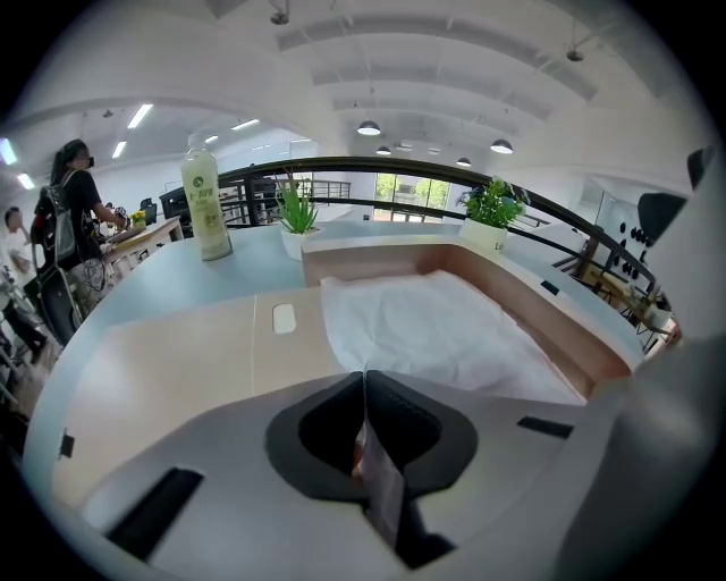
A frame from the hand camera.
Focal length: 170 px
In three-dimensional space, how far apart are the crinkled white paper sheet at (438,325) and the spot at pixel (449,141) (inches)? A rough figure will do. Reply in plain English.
distance from the crinkled white paper sheet at (438,325) to the spot at pixel (449,141) is roughly 278 inches
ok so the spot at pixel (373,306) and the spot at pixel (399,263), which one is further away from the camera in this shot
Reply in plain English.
Comparing how far the spot at pixel (373,306) and the spot at pixel (399,263) are from the camera, the farther is the spot at pixel (399,263).
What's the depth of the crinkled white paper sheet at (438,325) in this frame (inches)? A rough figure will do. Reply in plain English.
The crinkled white paper sheet at (438,325) appears at a camera distance of 5 inches.
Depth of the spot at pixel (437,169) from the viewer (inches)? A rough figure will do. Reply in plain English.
Looking through the camera, the spot at pixel (437,169) is about 28 inches away.
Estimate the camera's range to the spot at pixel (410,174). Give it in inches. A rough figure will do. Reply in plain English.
Relative to the camera, the spot at pixel (410,174) sits at a depth of 30 inches.
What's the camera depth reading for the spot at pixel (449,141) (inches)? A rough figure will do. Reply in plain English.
The spot at pixel (449,141) is at a depth of 168 inches.
